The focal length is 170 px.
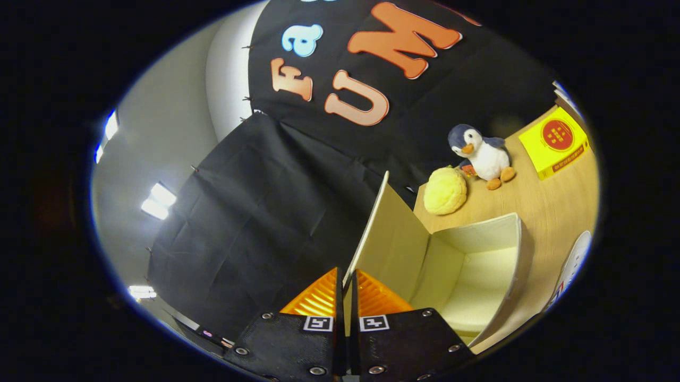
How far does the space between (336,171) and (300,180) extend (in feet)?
0.74

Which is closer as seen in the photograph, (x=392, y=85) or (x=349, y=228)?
(x=392, y=85)

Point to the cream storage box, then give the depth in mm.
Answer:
(467, 265), 315 mm

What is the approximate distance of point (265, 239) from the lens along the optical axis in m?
0.86

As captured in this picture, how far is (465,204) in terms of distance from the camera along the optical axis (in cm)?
47.6

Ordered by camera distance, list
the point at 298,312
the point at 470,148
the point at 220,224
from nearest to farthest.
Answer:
the point at 298,312, the point at 470,148, the point at 220,224

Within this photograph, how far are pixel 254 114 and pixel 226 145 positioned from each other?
37.5cm

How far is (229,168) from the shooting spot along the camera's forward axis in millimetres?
958

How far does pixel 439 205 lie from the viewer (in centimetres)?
49.8

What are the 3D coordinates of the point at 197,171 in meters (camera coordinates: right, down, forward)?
(-1.050, -0.221, 0.895)

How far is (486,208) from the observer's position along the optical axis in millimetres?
377

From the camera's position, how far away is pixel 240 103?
124.6 cm

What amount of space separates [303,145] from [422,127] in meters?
0.76

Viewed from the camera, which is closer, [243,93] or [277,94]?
[277,94]

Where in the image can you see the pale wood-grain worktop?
(542, 201)

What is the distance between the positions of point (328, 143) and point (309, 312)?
113.9 centimetres

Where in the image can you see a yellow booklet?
[555,140]

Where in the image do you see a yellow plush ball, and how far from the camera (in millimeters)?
[445,191], 470 millimeters

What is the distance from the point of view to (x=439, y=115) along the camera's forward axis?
22.05 inches

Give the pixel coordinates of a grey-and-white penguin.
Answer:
(481,154)

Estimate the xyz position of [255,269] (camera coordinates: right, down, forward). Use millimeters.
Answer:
(-488, 442, 780)

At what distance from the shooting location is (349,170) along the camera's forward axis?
1.05m
